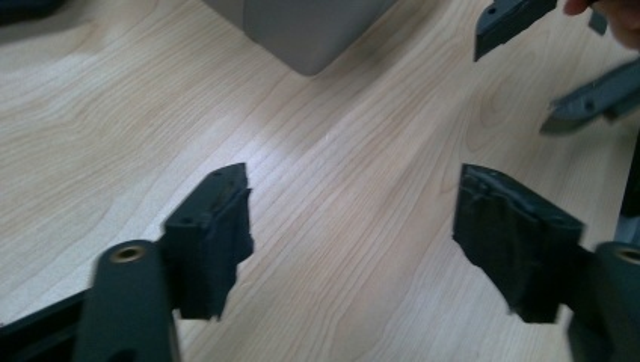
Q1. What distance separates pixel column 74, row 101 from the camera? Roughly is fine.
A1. 7in.

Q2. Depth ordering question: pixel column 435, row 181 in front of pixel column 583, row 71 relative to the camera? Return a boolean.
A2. True

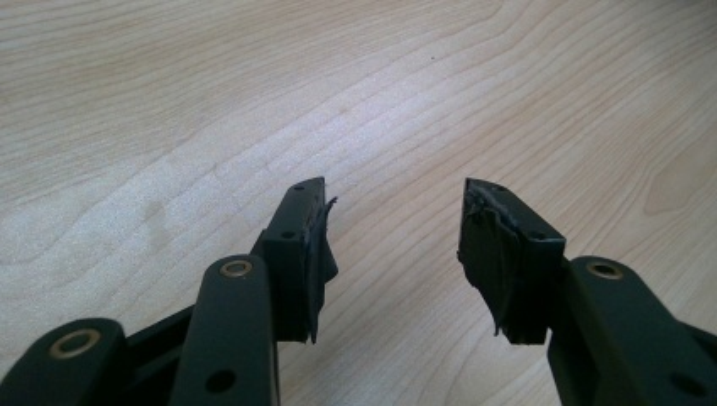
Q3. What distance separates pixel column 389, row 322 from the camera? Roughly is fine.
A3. 5in.

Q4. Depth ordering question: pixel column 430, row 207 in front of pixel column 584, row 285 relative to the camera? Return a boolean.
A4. False

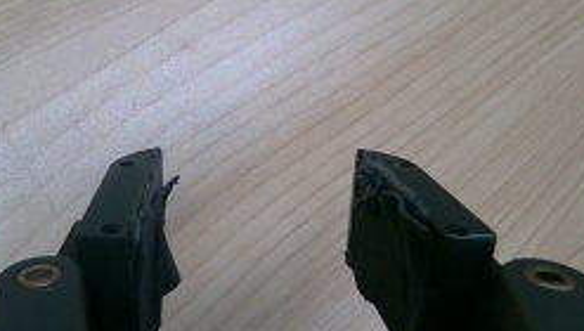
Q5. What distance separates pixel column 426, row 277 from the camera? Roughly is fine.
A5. 3in.

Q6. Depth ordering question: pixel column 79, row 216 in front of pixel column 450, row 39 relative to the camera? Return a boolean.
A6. True

